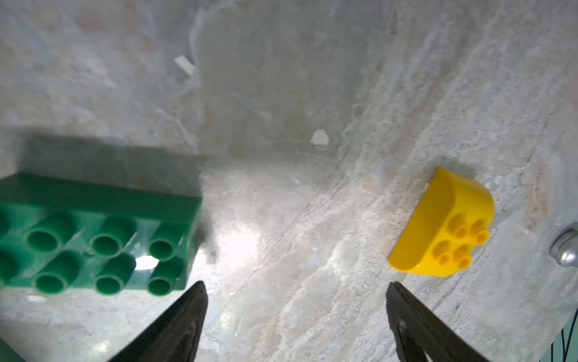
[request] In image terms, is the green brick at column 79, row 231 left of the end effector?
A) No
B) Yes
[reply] B)
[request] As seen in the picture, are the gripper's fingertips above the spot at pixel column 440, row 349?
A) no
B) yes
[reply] B)
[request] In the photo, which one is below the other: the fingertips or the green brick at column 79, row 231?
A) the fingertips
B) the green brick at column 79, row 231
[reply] A)
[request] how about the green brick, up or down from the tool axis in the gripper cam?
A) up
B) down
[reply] A)
